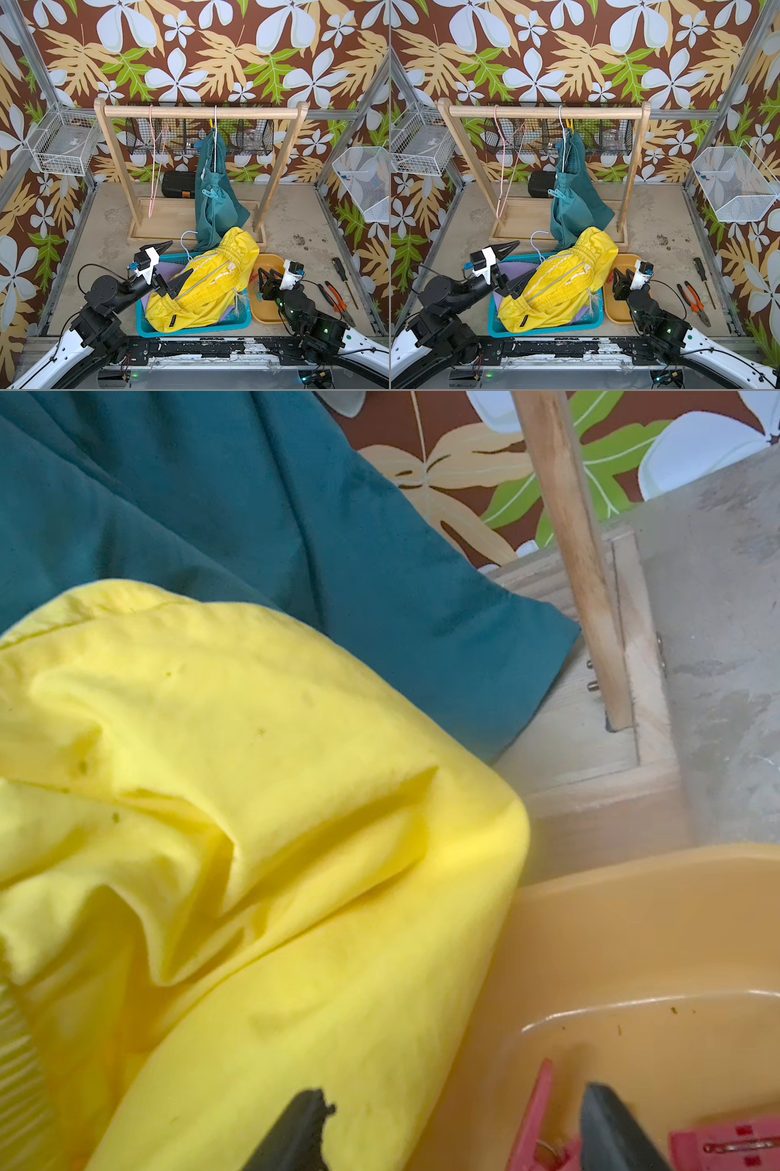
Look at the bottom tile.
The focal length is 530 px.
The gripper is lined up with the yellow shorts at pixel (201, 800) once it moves 65 mm to the left and 30 mm up.
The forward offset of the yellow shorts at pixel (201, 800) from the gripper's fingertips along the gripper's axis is 61 mm.
